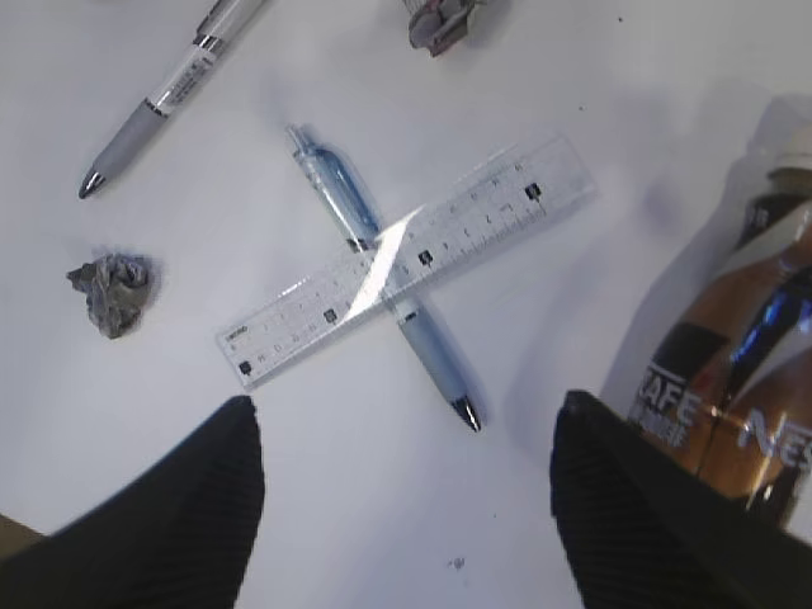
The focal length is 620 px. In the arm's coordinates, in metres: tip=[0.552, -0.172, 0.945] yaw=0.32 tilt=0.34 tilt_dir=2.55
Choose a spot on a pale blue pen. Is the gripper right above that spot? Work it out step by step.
Pale blue pen: at (327, 176)
Spot straight below the gripper: (467, 285)
Gap right in the picture ≈ -0.060 m
Gap up in the picture ≈ 0.045 m
Picture right, in the arm's axes = (cos(yaw), sin(yaw)) = (cos(0.32), sin(0.32)) = (0.949, 0.315)
Picture up, in the arm's axes = (-sin(yaw), cos(yaw)) = (-0.315, 0.949)
Move = gap right * picture right + gap up * picture up = -0.060 * (0.949, 0.315) + 0.045 * (-0.315, 0.949) = (-0.071, 0.024) m
Goal = tip + move = (0.552, -0.172) + (-0.071, 0.024) = (0.481, -0.148) m
Distance to move = sqrt((-0.071)^2 + 0.024^2) = 0.075 m
Lined up (within 0.02 m)? 0.075 >= 0.02, so no
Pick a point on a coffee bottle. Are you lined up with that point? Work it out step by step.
Coffee bottle: at (723, 400)
Spot straight below the gripper: (467, 285)
Gap right in the picture ≈ 0.085 m
Gap up in the picture ≈ -0.024 m
Picture right, in the arm's axes = (cos(yaw), sin(yaw)) = (cos(0.32), sin(0.32)) = (0.949, 0.315)
Picture up, in the arm's axes = (-sin(yaw), cos(yaw)) = (-0.315, 0.949)
Move = gap right * picture right + gap up * picture up = 0.085 * (0.949, 0.315) + (-0.024) * (-0.315, 0.949) = (0.088, 0.004) m
Goal = tip + move = (0.552, -0.172) + (0.088, 0.004) = (0.640, -0.168) m
Distance to move = sqrt(0.088^2 + 0.004^2) = 0.088 m
Lined up (within 0.02 m)? 0.088 >= 0.02, so no
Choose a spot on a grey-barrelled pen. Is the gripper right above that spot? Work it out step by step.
Grey-barrelled pen: at (133, 138)
Spot straight below the gripper: (467, 285)
Gap right in the picture ≈ -0.148 m
Gap up in the picture ≈ 0.061 m
Picture right, in the arm's axes = (cos(yaw), sin(yaw)) = (cos(0.32), sin(0.32)) = (0.949, 0.315)
Picture up, in the arm's axes = (-sin(yaw), cos(yaw)) = (-0.315, 0.949)
Move = gap right * picture right + gap up * picture up = -0.148 * (0.949, 0.315) + 0.061 * (-0.315, 0.949) = (-0.160, 0.011) m
Goal = tip + move = (0.552, -0.172) + (-0.160, 0.011) = (0.392, -0.161) m
Distance to move = sqrt((-0.160)^2 + 0.011^2) = 0.160 m
Lined up (within 0.02 m)? 0.160 >= 0.02, so no
